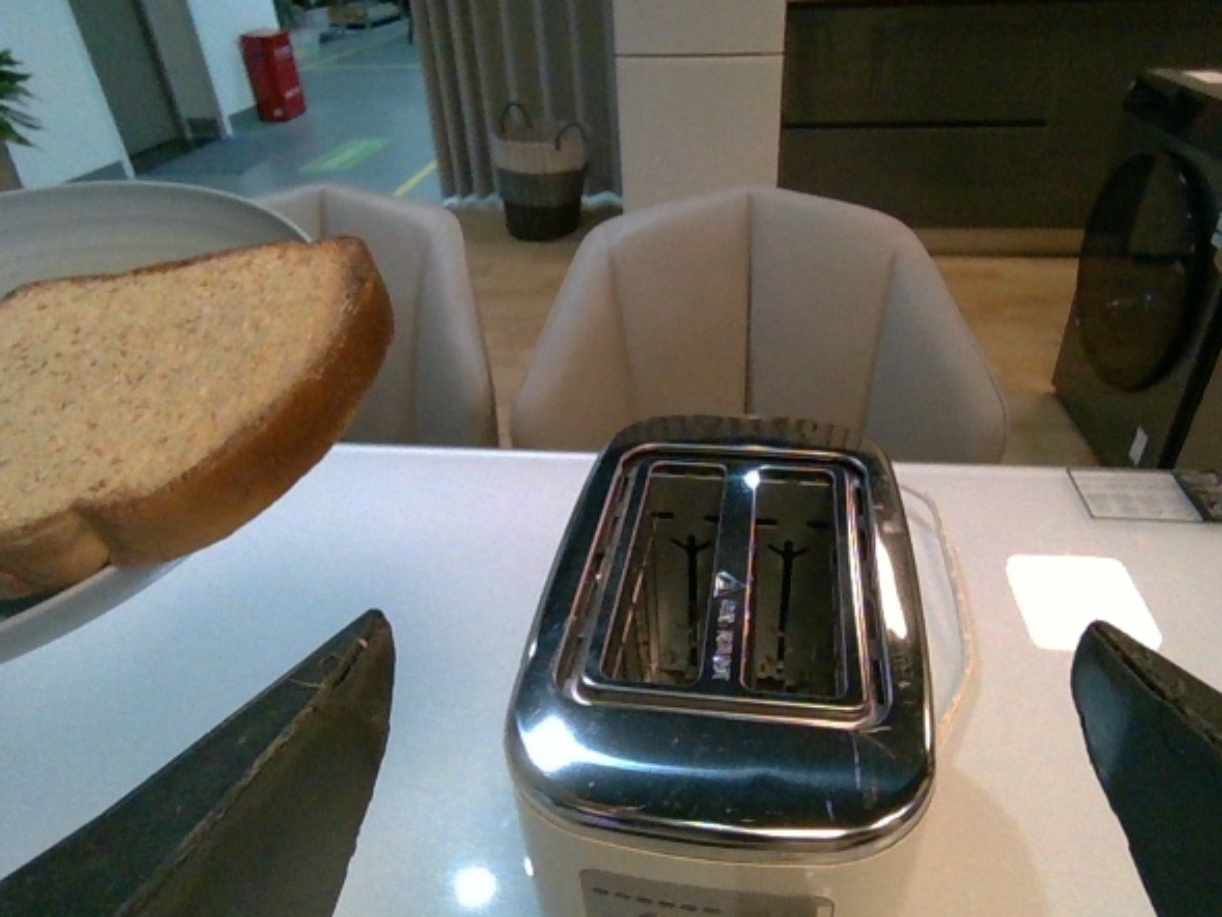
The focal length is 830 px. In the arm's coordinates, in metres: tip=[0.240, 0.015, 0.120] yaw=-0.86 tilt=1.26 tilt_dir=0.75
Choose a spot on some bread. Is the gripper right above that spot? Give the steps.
Bread: at (177, 388)
Going straight down, the gripper lands at: (740, 743)
Offset right in the picture ≈ -0.136 m
Offset up in the picture ≈ 0.100 m
Picture right, in the arm's axes = (cos(yaw), sin(yaw)) = (cos(-0.86), sin(-0.86)) = (0.652, -0.758)
Picture up, in the arm's axes = (-sin(yaw), cos(yaw)) = (0.758, 0.652)
Move = offset right · picture right + offset up · picture up = -0.136 · (0.652, -0.758) + 0.100 · (0.758, 0.652) = (-0.013, 0.168) m
Goal = tip + move = (0.240, 0.015) + (-0.013, 0.168) = (0.227, 0.183) m
Distance to move = √((-0.013)² + 0.168²) = 0.169 m
Lined up (within 0.02 m)? 0.169 ≥ 0.02, so no
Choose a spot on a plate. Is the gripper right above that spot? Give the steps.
Plate: at (98, 227)
Going straight down, the gripper lands at: (740, 743)
Offset right in the picture ≈ -0.224 m
Offset up in the picture ≈ 0.211 m
Picture right, in the arm's axes = (cos(yaw), sin(yaw)) = (cos(-0.86), sin(-0.86)) = (0.652, -0.758)
Picture up, in the arm's axes = (-sin(yaw), cos(yaw)) = (0.758, 0.652)
Move = offset right · picture right + offset up · picture up = -0.224 · (0.652, -0.758) + 0.211 · (0.758, 0.652) = (0.014, 0.307) m
Goal = tip + move = (0.240, 0.015) + (0.014, 0.307) = (0.254, 0.322) m
Distance to move = √(0.014² + 0.307²) = 0.307 m
Lined up (within 0.02 m)? 0.307 ≥ 0.02, so no
